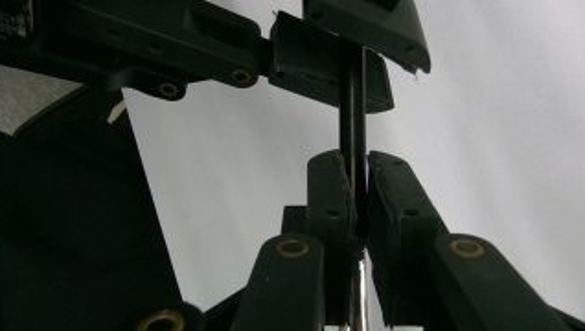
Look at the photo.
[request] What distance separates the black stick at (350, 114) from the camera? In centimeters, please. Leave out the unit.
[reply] 8.9
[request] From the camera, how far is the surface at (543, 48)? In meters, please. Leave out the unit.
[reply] 0.171
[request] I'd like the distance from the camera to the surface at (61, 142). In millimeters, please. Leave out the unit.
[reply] 362
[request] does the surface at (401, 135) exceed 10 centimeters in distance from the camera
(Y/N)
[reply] Y
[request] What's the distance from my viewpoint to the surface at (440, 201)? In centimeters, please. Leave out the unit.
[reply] 17.8
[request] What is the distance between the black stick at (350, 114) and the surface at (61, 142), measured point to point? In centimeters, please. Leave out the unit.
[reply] 34.7
